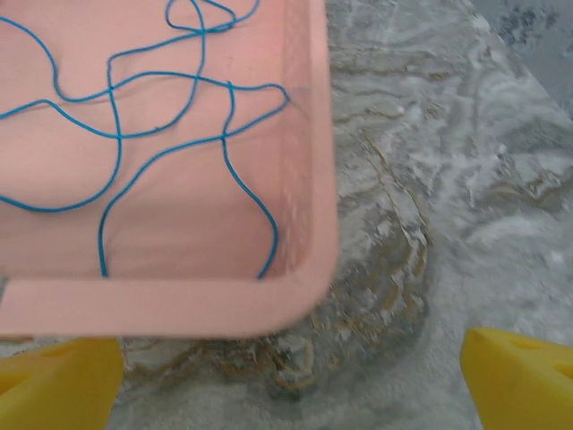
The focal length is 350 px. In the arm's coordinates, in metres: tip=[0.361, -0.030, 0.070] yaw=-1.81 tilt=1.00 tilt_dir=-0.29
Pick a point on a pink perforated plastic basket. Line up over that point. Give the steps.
Pink perforated plastic basket: at (188, 239)
Going straight down, the gripper lands at: (283, 375)
Error right in the picture ~ -0.043 m
Error up in the picture ~ 0.057 m
Picture right, in the arm's axes = (cos(yaw), sin(yaw)) = (cos(-1.81), sin(-1.81)) = (-0.237, -0.972)
Picture up, in the arm's axes = (-sin(yaw), cos(yaw)) = (0.972, -0.237)
Move = error right * picture right + error up * picture up = -0.043 * (-0.237, -0.972) + 0.057 * (0.972, -0.237) = (0.066, 0.028) m
New position = tip + move = (0.361, -0.030) + (0.066, 0.028) = (0.427, -0.002) m
Length of the move = sqrt(0.066**2 + 0.028**2) = 0.072 m
Already lined up (within 0.02 m)? 0.072 >= 0.02, so no
